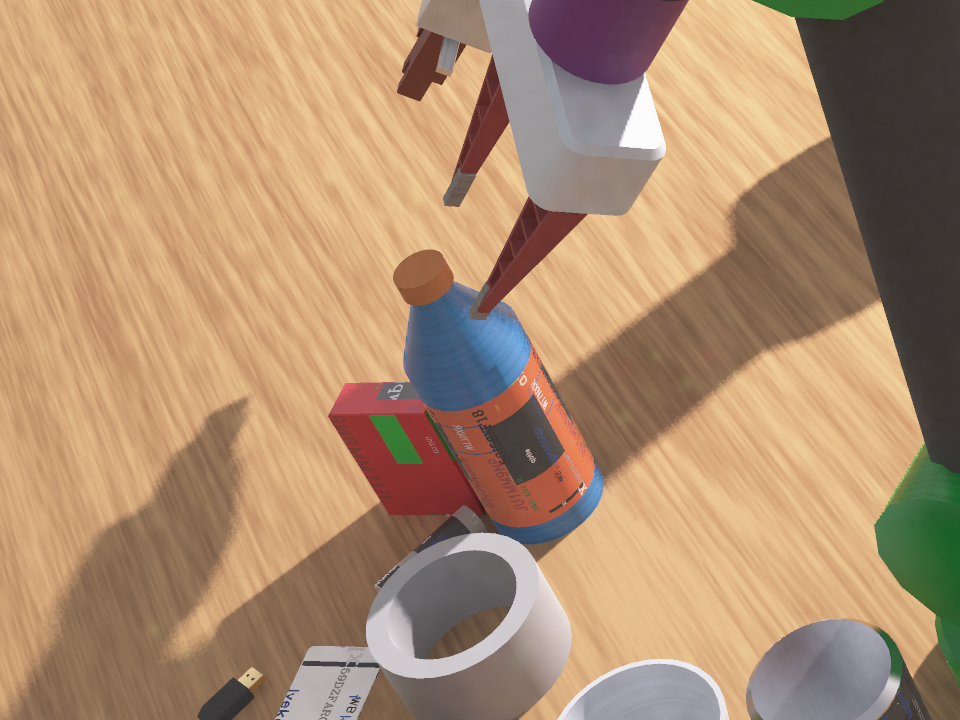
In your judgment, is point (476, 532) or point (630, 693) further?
point (476, 532)

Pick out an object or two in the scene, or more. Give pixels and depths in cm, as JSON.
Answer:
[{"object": "box", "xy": [401, 450], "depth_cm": 151.7}, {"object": "plug", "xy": [232, 697], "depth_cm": 149.8}]

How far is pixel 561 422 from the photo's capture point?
1471 mm

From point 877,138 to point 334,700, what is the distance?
1.865 feet

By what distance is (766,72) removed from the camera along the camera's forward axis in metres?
1.74

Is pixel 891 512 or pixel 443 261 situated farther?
pixel 443 261

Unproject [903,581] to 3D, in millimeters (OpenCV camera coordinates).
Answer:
(199, 104, 1240)

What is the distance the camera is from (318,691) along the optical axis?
1.49m

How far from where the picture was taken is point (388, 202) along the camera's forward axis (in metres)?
1.81

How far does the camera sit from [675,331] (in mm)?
1587

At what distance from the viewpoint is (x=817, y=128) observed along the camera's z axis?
1674 mm

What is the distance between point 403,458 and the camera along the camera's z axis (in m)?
1.52

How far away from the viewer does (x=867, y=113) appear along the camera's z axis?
103.1 cm

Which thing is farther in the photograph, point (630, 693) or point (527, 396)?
point (527, 396)

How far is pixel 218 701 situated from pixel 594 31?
20.14 inches

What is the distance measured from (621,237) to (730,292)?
109 millimetres

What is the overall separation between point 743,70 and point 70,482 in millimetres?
519

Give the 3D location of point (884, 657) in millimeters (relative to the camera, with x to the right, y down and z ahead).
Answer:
(182, 134, 1189)
